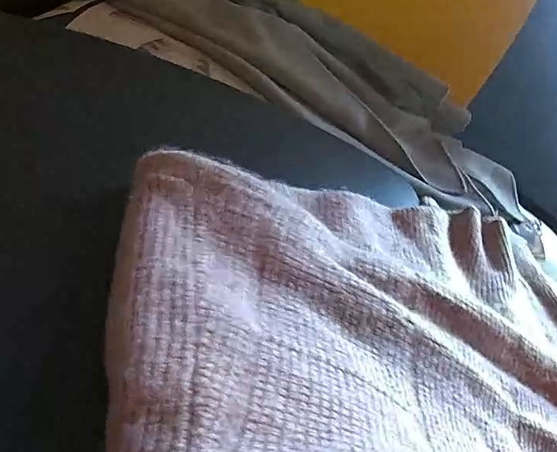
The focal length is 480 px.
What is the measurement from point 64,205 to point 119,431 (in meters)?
0.127

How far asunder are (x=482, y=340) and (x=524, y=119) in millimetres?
805

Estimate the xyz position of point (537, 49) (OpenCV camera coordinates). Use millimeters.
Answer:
(490, -389, 812)

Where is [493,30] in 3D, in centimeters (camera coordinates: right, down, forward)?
(38.6, -39.8, 79.6)

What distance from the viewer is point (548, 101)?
853mm

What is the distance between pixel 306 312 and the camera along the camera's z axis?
0.508 ft

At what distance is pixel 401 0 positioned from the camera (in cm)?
76.8

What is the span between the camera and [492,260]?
329 mm

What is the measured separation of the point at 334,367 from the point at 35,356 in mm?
97

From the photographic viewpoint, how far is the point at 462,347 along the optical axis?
0.205 metres

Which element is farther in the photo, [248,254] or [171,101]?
[171,101]

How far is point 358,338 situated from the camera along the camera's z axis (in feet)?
0.526

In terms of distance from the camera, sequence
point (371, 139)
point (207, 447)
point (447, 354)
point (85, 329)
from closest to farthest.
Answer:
point (207, 447) → point (85, 329) → point (447, 354) → point (371, 139)

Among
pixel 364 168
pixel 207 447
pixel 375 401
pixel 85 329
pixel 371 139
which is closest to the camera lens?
pixel 207 447

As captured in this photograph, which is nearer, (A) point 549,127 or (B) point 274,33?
(B) point 274,33

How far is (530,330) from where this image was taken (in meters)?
0.285

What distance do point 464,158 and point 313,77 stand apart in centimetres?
29.8

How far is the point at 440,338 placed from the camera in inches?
7.54

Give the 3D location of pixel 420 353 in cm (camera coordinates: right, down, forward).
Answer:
(5.5, 4.8, 17.5)

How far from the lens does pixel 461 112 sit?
820 mm

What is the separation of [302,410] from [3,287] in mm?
115

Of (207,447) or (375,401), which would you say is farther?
(375,401)

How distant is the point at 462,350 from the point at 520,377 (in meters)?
0.050
